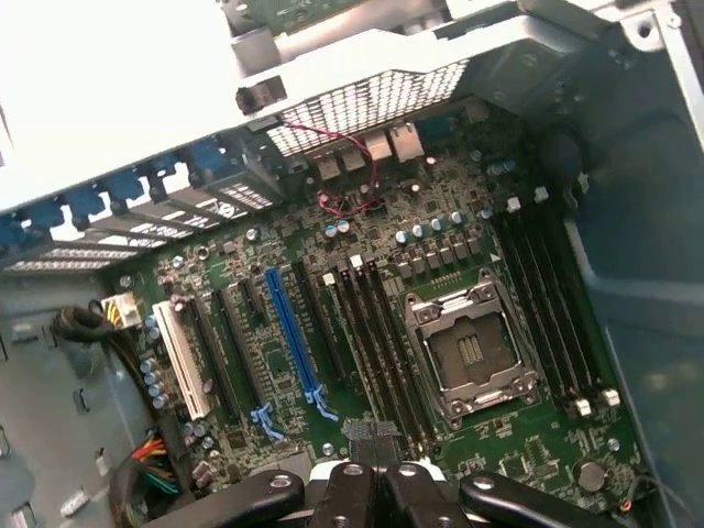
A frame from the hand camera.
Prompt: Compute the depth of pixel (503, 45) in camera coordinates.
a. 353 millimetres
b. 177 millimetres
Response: b

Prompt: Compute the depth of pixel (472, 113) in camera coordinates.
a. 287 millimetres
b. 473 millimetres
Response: a

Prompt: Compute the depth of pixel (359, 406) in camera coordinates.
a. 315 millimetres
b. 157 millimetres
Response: a

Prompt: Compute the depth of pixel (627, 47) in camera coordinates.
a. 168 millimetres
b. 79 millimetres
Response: a

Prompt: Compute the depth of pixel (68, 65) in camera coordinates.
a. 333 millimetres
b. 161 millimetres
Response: a

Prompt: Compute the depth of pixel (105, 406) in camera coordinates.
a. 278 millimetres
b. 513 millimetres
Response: a

